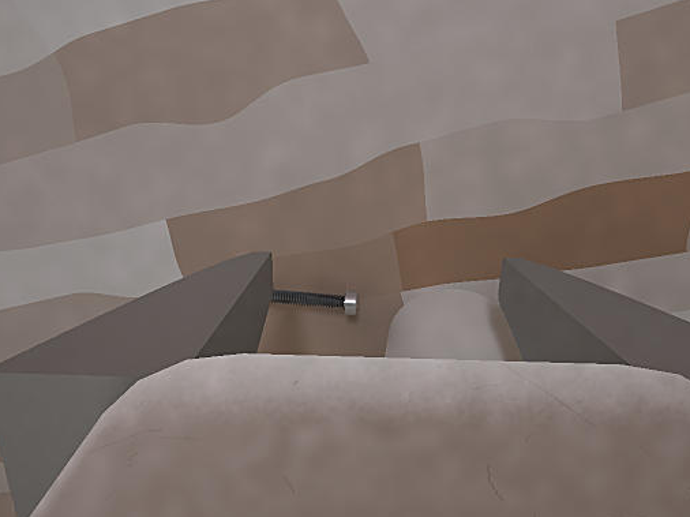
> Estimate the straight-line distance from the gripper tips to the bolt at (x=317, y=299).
Around 5.1 centimeters, I'd say.
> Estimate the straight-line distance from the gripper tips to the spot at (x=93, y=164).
Around 11.4 centimeters, I'd say.
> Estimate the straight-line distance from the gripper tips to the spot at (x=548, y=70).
Around 8.1 centimeters, I'd say.
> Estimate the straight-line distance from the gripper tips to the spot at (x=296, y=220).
Around 4.8 centimeters, I'd say.
